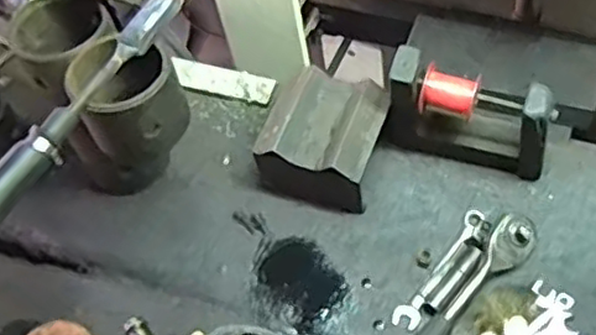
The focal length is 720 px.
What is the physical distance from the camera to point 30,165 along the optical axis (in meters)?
0.593

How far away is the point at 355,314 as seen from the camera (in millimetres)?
735

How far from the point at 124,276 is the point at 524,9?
1108mm

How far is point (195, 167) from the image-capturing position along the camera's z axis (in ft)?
2.821

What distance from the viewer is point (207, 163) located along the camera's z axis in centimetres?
86.0

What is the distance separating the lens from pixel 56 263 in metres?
0.834

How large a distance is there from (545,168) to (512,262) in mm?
130

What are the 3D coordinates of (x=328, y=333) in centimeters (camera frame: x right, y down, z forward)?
(3.2, 16.4, 72.9)

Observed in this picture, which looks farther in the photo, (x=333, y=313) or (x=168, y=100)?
(x=333, y=313)

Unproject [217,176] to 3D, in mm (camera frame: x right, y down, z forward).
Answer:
(-92, 9, 850)

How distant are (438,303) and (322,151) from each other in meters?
0.194

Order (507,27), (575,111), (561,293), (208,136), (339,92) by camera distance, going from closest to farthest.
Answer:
(561,293) < (339,92) < (208,136) < (575,111) < (507,27)

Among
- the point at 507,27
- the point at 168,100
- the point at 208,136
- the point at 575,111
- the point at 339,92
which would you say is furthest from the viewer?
the point at 507,27

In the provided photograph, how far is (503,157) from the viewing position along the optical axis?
0.769 m

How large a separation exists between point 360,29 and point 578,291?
833 mm

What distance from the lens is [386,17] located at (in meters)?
1.366

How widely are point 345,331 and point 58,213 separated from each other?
364 mm

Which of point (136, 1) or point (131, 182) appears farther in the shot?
point (131, 182)

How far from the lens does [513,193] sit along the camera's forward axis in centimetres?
78.2

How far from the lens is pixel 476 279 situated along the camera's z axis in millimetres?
709

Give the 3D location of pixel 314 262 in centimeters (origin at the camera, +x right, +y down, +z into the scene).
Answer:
(1.9, 10.0, 77.4)

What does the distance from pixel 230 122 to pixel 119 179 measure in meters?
0.151

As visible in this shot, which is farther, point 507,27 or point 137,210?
point 507,27
